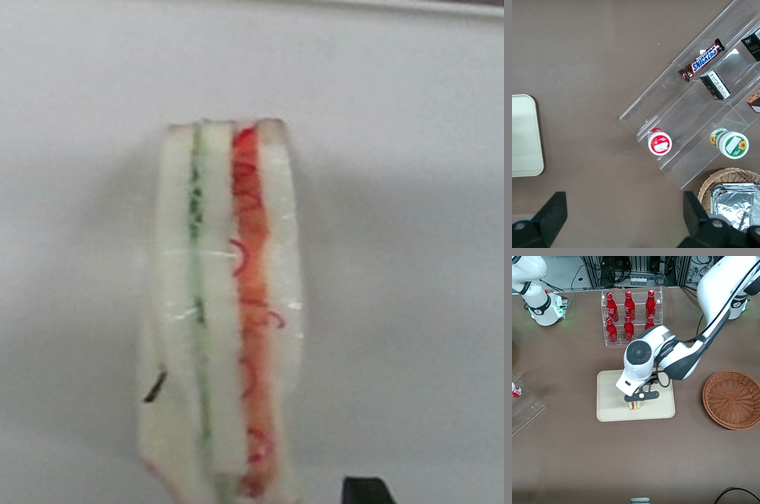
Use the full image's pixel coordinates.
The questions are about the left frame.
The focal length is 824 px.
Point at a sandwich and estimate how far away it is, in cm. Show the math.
Location: (225, 329)
Endpoints: (143, 315), (303, 322)
Apparent size = √((303 - 143)² + (322 - 315)²) = 160 px
Physical size ≈ 5.5 cm
Depth = focal length × physical size / apparent size = 824 × 5.5 / 160 = 28.3 cm
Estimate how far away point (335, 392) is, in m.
0.35
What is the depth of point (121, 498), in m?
0.37
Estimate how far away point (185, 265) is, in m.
0.28
